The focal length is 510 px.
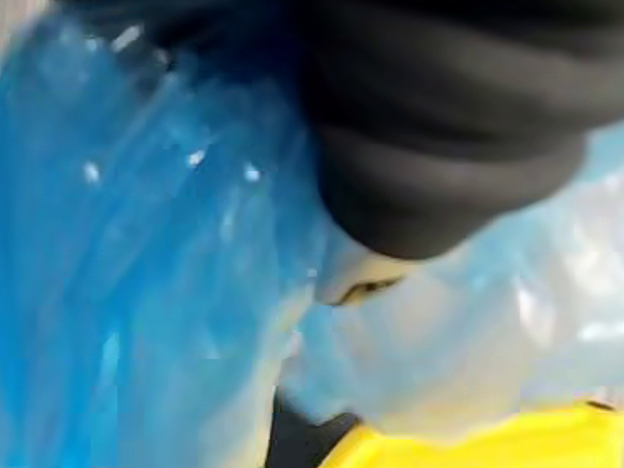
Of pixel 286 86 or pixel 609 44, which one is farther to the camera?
pixel 286 86

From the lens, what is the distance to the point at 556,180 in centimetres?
6.7

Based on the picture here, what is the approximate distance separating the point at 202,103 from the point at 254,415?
7.6 cm

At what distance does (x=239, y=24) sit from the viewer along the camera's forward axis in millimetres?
85

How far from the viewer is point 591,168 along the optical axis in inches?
4.76

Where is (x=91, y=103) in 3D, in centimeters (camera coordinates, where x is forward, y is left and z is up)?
(9.6, 4.3, 2.6)

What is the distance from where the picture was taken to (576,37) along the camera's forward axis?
1.99 inches

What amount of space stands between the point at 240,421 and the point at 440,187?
0.085 metres

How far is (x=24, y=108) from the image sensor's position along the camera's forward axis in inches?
3.92

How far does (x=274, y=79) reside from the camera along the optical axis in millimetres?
82

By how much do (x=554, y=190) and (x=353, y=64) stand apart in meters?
0.032

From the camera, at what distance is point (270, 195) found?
0.085 meters

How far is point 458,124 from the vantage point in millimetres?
56

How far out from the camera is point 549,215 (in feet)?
0.384

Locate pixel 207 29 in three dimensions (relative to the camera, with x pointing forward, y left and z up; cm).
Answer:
(8.7, 1.8, 3.5)

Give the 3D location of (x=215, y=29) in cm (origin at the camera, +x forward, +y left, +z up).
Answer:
(8.6, 1.7, 3.5)

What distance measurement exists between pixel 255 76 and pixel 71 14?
4.1cm

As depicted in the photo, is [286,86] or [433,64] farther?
[286,86]

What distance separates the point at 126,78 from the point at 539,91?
0.231ft
